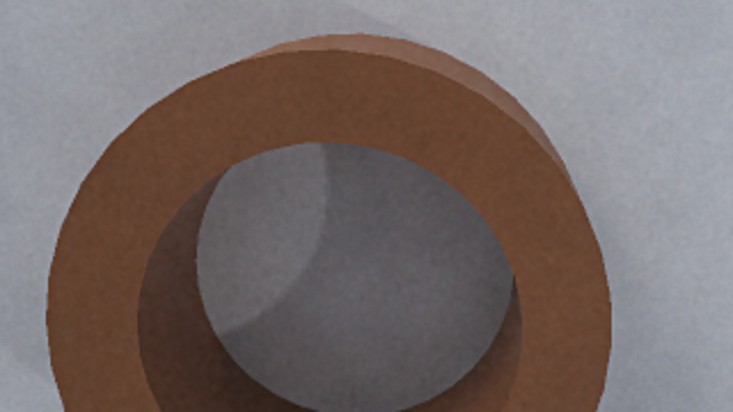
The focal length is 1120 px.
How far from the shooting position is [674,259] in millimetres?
263

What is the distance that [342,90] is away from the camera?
21.3 centimetres

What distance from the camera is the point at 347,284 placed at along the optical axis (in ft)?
0.89

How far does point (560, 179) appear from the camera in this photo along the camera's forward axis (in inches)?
8.39

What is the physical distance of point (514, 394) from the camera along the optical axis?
0.22 meters

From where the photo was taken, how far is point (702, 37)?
0.25 m

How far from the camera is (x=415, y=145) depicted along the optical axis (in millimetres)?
214

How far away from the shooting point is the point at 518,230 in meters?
0.22

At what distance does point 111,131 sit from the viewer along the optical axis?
269 mm

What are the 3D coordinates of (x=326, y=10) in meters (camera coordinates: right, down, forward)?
(-0.009, -0.045, 0.258)
